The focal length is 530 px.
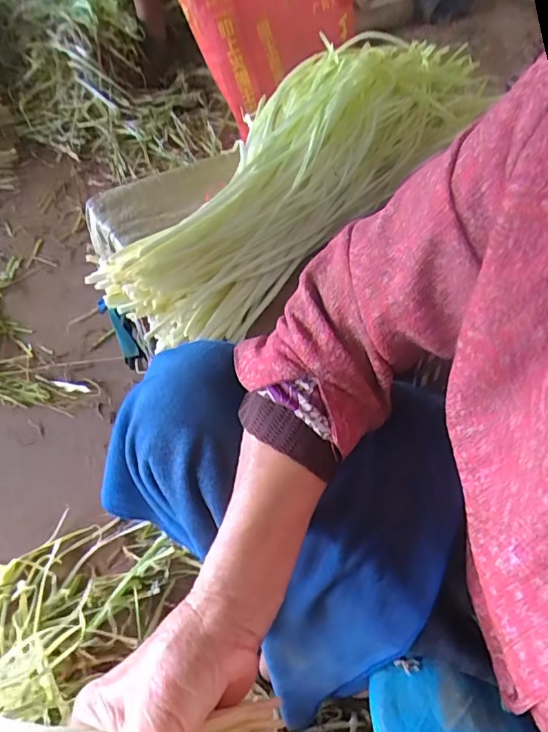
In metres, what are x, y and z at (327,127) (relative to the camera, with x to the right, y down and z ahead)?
(0.055, -0.244, 0.547)

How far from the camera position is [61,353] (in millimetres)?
849

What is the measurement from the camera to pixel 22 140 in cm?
121.8

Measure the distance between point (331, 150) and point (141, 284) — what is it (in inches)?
10.03

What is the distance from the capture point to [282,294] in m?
0.512

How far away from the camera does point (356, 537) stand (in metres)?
0.337

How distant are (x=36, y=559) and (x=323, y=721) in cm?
38.2

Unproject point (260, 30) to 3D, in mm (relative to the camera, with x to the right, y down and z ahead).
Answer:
(-23, -560, 899)

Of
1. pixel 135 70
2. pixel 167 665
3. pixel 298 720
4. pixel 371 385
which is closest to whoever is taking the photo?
pixel 167 665

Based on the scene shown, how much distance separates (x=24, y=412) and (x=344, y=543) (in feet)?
1.974

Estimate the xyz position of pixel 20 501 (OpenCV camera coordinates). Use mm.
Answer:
(-330, 176, 688)

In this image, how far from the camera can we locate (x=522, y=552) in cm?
24.4

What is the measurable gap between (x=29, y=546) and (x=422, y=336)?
0.585 metres

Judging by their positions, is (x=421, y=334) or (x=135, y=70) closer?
(x=421, y=334)

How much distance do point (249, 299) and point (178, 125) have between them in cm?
87.7

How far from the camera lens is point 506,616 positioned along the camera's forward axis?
0.253 meters

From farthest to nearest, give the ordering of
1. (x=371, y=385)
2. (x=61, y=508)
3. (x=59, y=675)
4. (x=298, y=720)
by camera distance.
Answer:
(x=61, y=508)
(x=59, y=675)
(x=298, y=720)
(x=371, y=385)

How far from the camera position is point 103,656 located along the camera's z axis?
1.909ft

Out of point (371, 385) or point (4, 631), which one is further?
point (4, 631)

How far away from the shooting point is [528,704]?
24.7 cm

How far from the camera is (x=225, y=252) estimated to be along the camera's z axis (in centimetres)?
47.6

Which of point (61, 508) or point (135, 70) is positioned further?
point (135, 70)

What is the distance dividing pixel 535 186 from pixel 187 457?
23.5 centimetres
